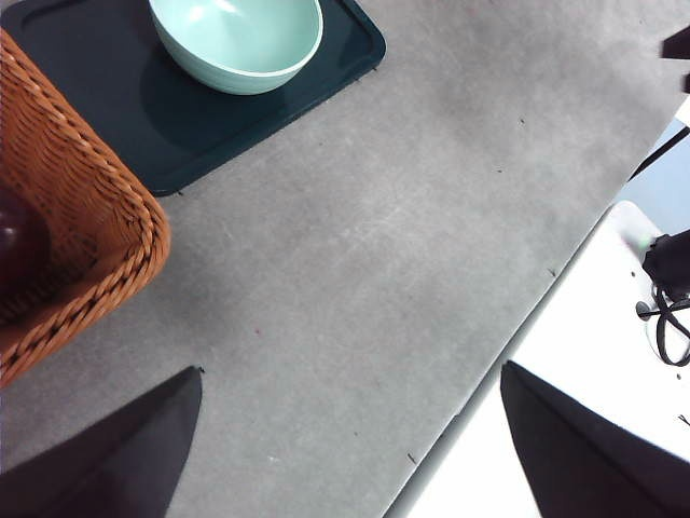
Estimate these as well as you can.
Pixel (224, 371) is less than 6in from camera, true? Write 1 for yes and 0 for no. 0
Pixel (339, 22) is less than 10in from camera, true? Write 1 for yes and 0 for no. 0
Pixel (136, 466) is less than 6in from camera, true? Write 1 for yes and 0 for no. 1
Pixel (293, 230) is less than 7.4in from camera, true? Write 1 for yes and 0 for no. 0
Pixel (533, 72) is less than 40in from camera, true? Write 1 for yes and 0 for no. 1
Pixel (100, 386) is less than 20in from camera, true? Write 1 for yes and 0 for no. 1
